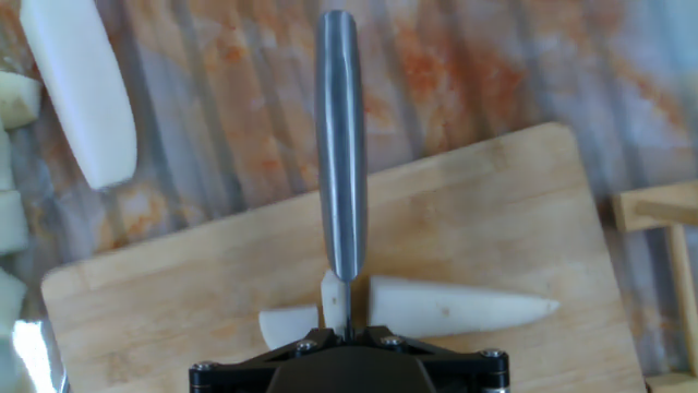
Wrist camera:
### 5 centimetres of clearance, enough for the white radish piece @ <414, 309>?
yes

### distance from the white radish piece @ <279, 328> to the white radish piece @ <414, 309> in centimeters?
about 8.0 centimetres

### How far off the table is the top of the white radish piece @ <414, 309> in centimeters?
about 4.2 centimetres

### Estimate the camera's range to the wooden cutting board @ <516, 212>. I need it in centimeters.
about 28.9 centimetres

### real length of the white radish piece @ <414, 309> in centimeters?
about 9.3 centimetres

